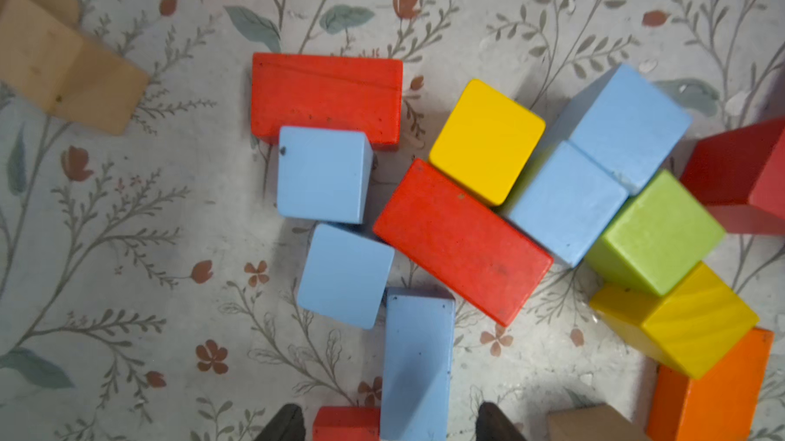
Tell me if the tool tip is pointed at the blue building blocks with no more than 0.037 m of miss.
A) No B) Yes
A) No
How far ahead of the fingertips is the blue building blocks, measured along the gripper's pointing direction?
A) 0.042 m B) 0.080 m C) 0.151 m
A) 0.042 m
